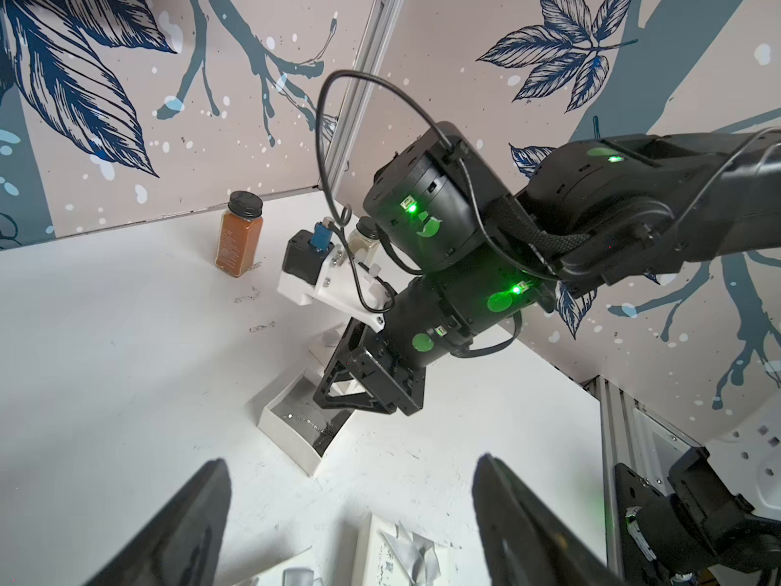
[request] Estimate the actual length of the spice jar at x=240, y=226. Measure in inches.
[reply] Roughly 4.4 in.
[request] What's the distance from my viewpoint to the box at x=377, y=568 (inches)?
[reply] Roughly 9.8 in.
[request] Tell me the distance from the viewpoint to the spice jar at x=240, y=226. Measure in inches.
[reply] Roughly 16.9 in.
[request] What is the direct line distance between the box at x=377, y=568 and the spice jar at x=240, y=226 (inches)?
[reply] Roughly 14.4 in.
